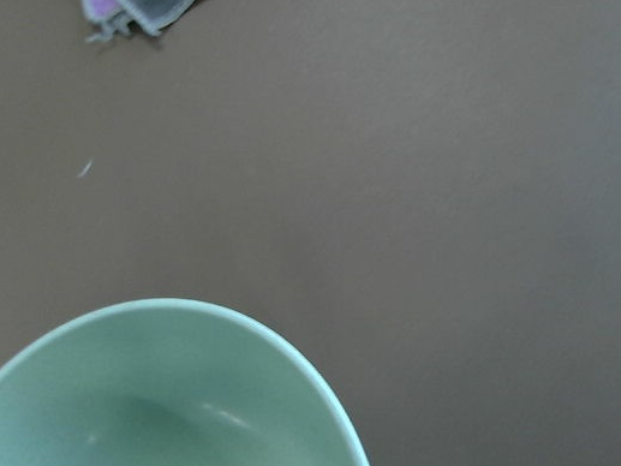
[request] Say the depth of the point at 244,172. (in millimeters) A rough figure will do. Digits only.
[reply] 265
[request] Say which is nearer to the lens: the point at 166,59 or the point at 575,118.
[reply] point at 575,118
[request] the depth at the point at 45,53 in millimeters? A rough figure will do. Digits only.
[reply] 326
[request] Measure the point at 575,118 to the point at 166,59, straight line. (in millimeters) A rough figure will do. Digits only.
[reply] 207
